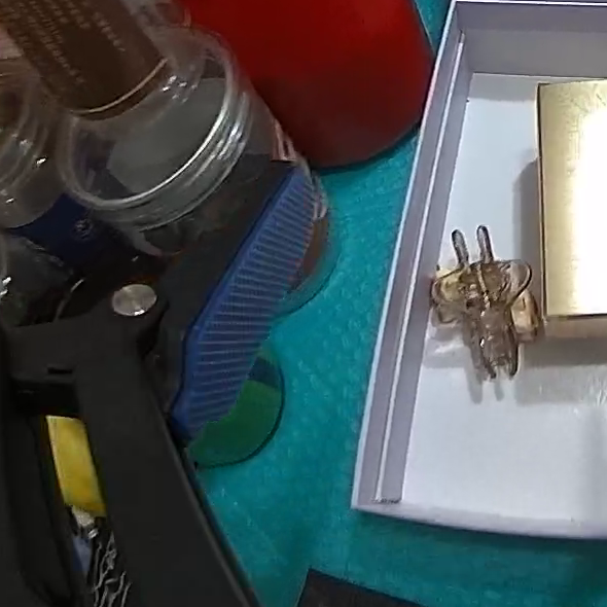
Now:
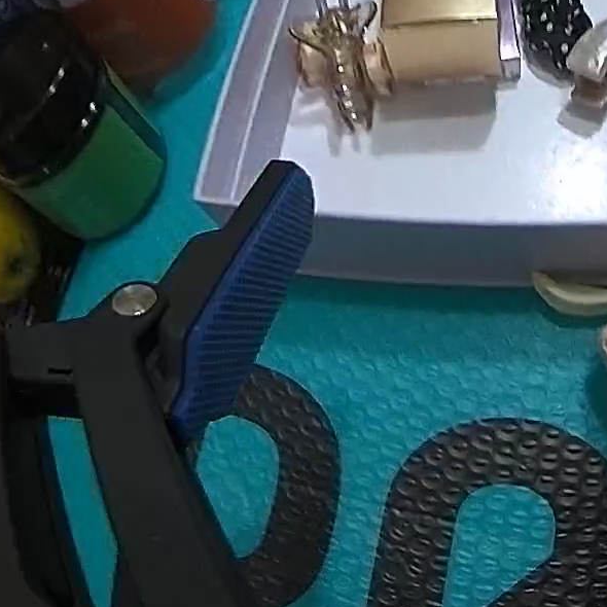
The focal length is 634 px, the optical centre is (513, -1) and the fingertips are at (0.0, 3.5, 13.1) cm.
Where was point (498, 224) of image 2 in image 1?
out of view
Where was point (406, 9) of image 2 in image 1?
[571, 295]
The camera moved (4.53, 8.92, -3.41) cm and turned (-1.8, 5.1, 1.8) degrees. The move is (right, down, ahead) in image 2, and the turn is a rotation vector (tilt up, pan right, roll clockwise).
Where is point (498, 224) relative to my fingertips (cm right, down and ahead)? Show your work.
Match in image 1: out of view, so can't triangulate
Estimated depth ≈ 17.7 cm
Right of the camera ≈ -0.4 cm
Down from the camera ≈ 6.6 cm
From the fingertips = (right, down, depth) − fingertips = (-0.4, 6.6, 17.7) − (0.0, 3.5, 13.1) = (-0.4, 3.1, 4.6) cm
Between the fingers? no
